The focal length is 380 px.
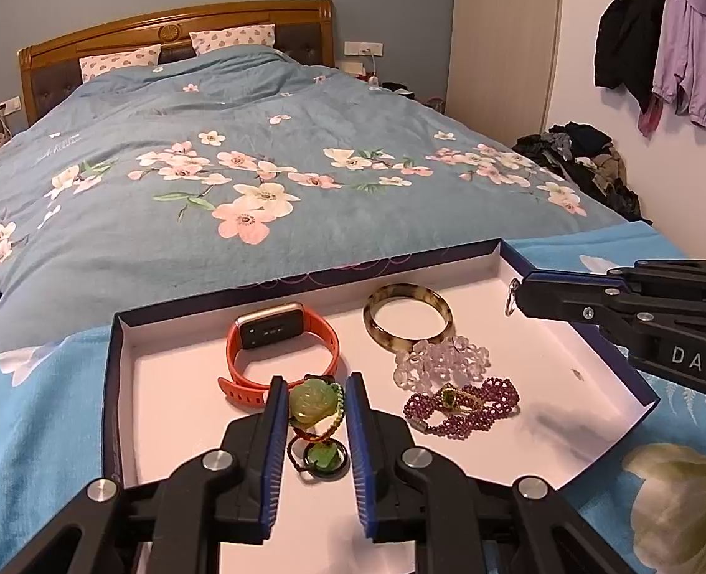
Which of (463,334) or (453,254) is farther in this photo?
(453,254)

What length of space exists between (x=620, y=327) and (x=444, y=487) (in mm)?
100

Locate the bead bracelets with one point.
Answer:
(460, 384)

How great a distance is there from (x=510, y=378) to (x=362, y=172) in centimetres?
57.5

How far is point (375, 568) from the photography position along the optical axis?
137 mm

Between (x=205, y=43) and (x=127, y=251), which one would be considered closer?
(x=127, y=251)

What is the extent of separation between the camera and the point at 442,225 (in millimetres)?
527

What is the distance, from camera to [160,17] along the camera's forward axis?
146.1 centimetres

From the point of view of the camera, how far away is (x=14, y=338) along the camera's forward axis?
0.29 m

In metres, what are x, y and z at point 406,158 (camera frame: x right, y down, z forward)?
(0.122, -0.281, 0.807)

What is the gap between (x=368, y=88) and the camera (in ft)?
4.43

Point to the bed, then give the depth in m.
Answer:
(185, 186), 0.495 m

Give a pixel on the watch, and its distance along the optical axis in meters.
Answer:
(281, 348), 0.236 meters

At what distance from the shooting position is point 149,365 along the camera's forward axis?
0.21 metres

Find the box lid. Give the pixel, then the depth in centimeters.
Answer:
(616, 367), 21.2 centimeters

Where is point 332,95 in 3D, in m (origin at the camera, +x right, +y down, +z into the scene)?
(-0.061, -0.701, 1.283)

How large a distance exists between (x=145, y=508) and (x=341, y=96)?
1.42m

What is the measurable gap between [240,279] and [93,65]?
1865 millimetres

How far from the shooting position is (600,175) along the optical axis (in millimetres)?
1330

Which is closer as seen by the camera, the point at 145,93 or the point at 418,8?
the point at 145,93

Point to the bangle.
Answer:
(408, 317)

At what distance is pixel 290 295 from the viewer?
251mm
